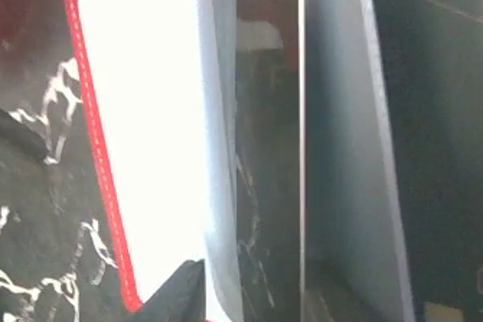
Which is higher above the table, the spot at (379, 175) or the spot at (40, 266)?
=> The spot at (379, 175) is higher.
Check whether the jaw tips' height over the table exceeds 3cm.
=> no
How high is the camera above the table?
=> It's 12.1cm up.
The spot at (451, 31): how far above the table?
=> Its height is 2.0cm.
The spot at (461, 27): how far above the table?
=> Its height is 2.0cm.
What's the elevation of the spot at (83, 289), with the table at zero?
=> It's 0.0cm up.
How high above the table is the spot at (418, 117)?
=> It's 1.8cm up.
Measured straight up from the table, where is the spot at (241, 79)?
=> Its height is 2.4cm.
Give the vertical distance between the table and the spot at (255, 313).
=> Its height is 2.1cm.
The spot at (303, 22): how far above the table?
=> Its height is 2.6cm.
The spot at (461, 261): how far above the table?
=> It's 1.8cm up.
